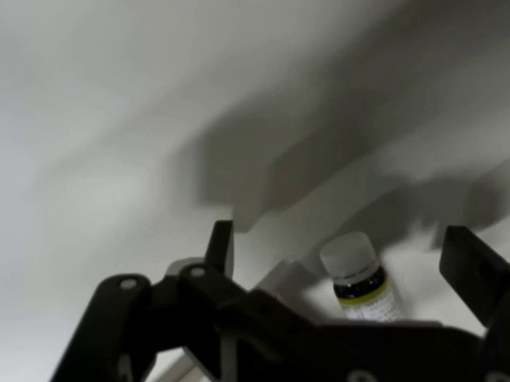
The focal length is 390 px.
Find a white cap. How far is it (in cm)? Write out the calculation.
Location: (348, 258)
Endpoints: (326, 269), (372, 248)
Span in pixels = √((372 − 326)² + (269 − 248)²) = 51 px
Actual span ≈ 2.1 cm
Depth = focal length × actual span ÷ span in pixels = 390 × 2.1 ÷ 51 = 16.1 cm
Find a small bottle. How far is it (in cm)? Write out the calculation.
Location: (363, 291)
Endpoints: (335, 292), (384, 271)
Span in pixels = √((384 − 335)² + (292 − 271)²) = 53 px
Actual span ≈ 2.2 cm
Depth = focal length × actual span ÷ span in pixels = 390 × 2.2 ÷ 53 = 16.2 cm
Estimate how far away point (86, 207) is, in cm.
18.0
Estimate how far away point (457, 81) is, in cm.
16.3
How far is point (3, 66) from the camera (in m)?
0.169
